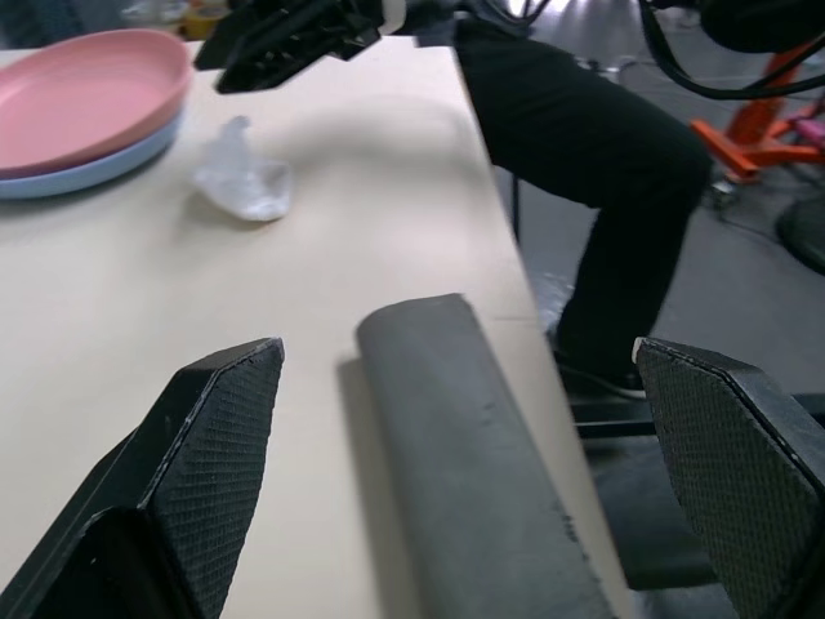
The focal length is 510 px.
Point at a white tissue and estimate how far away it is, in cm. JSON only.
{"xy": [250, 186], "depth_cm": 33.6}
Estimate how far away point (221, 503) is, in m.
0.071
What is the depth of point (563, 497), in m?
0.208
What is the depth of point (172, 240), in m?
0.329
